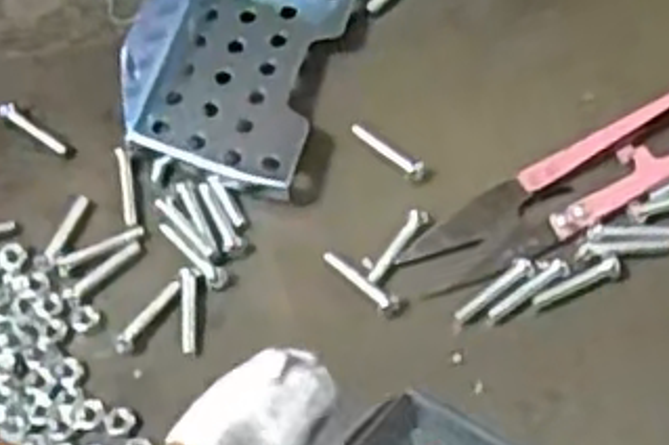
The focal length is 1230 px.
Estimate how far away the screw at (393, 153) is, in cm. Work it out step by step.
Edge pixels: (350, 131), (426, 177)
True size ~ 2.3 cm
Size in pixels = sqrt((426 - 350)**2 + (177 - 131)**2) = 89 px
Distance from the camera = focal length * true size / size in pixels = 1230 * 2.3 / 89 = 31.8 cm
